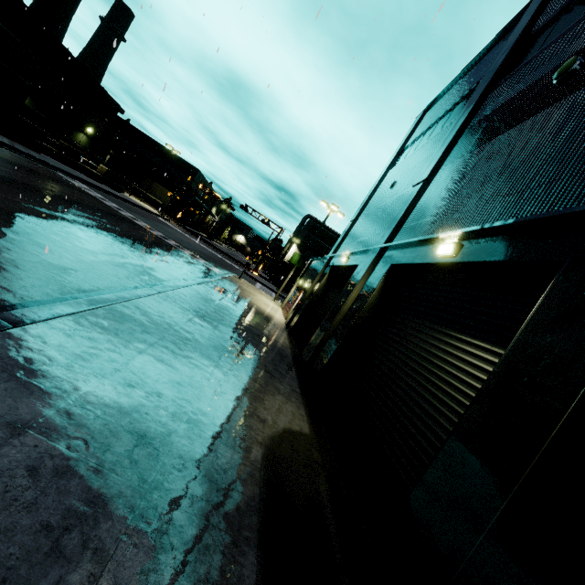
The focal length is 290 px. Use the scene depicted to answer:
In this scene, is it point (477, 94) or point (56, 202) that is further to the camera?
point (56, 202)

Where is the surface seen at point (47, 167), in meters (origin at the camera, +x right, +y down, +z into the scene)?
(-17.91, -9.10, 21.34)

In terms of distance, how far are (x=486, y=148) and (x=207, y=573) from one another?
360 inches

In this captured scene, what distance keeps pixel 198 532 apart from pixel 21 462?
5.34ft

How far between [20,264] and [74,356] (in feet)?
11.8

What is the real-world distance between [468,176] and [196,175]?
2340 inches

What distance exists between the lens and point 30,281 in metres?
5.62

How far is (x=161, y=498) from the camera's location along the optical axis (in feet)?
9.29

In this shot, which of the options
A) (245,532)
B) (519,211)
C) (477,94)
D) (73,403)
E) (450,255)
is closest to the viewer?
(245,532)

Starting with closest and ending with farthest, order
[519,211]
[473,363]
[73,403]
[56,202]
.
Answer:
[73,403]
[473,363]
[519,211]
[56,202]

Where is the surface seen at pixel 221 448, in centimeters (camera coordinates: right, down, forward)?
(-97, 214, 402)

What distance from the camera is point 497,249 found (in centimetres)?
457

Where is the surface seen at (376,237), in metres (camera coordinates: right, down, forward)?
(3.25, -2.15, 11.38)

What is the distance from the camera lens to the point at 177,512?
9.19 ft

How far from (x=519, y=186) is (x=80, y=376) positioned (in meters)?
7.28

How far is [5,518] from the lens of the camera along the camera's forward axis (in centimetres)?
202

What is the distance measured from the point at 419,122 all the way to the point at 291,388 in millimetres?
17010

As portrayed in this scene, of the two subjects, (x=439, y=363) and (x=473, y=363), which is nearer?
(x=473, y=363)

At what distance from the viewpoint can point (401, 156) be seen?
16875 mm

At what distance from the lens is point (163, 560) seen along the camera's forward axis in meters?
2.35

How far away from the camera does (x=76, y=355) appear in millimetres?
4012

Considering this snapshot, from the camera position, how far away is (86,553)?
2.11 m

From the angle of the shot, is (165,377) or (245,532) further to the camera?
(165,377)
